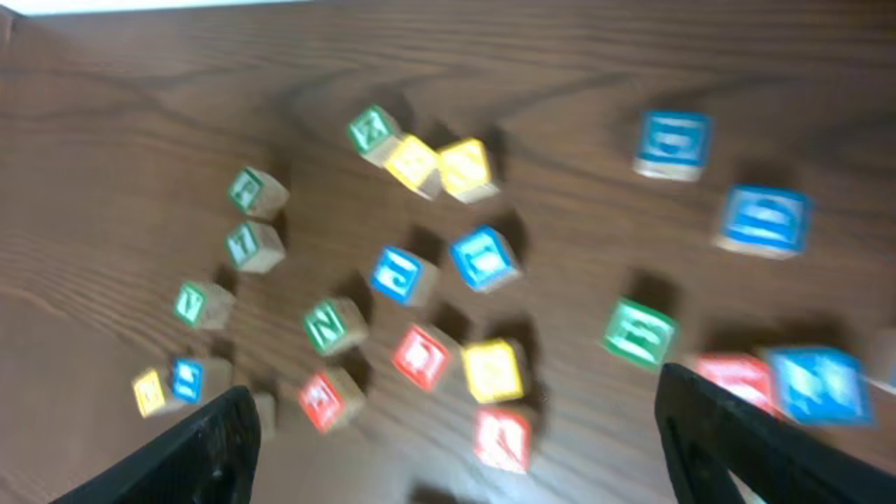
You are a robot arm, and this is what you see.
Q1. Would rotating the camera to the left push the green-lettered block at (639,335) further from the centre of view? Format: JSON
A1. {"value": "yes"}

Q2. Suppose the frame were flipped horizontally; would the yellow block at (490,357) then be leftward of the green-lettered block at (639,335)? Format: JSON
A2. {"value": "no"}

